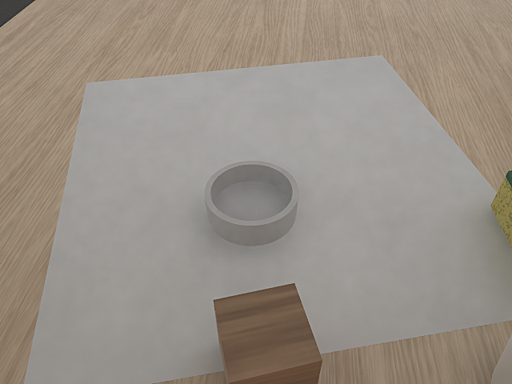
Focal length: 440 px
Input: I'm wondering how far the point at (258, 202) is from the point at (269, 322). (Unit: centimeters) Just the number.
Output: 13.3
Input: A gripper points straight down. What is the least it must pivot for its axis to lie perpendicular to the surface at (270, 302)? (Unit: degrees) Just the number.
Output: 0
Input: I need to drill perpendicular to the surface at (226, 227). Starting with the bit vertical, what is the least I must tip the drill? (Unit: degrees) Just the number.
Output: 88
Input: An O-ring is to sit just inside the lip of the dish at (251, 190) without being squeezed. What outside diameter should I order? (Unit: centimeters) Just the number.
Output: 6.2
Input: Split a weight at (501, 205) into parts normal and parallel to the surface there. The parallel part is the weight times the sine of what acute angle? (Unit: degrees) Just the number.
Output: 90
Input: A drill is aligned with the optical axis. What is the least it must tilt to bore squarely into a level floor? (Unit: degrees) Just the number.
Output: 47
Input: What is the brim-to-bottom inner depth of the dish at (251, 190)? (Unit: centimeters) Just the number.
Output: 1.7
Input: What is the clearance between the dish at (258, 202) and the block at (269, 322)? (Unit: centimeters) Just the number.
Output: 6.6
